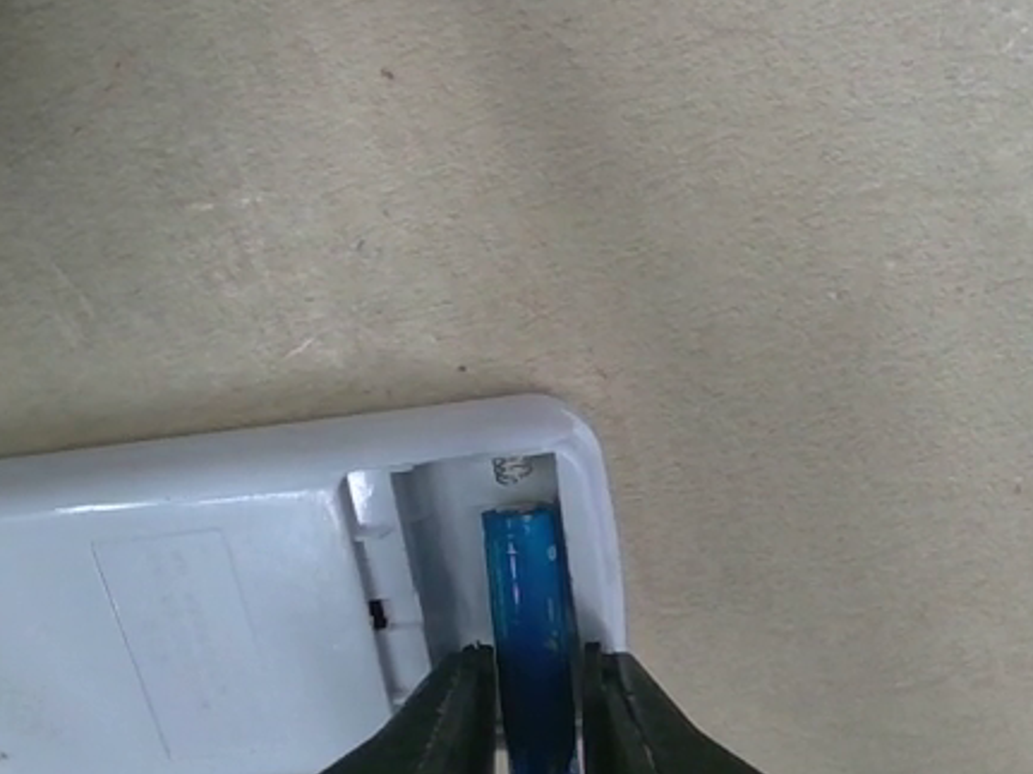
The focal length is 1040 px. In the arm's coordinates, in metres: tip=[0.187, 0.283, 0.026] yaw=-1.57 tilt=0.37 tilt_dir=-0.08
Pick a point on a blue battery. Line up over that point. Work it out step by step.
Blue battery: pixel (523, 530)
Spot straight below the gripper: (540, 632)
Gap right in the picture: about -0.002 m
Gap up in the picture: about 0.018 m
Picture right, in the arm's axes = (cos(yaw), sin(yaw)) = (cos(-1.57), sin(-1.57)) = (0.001, -1.000)
Picture up, in the arm's axes = (-sin(yaw), cos(yaw)) = (1.000, 0.001)
Move = gap right * picture right + gap up * picture up = -0.002 * (0.001, -1.000) + 0.018 * (1.000, 0.001) = (0.018, 0.002) m
New position = tip + move = (0.187, 0.283) + (0.018, 0.002) = (0.205, 0.285) m
Distance to move = sqrt(0.018^2 + 0.002^2) = 0.018 m
Lined up before moving (within 0.02 m)? 0.018 < 0.02, so yes
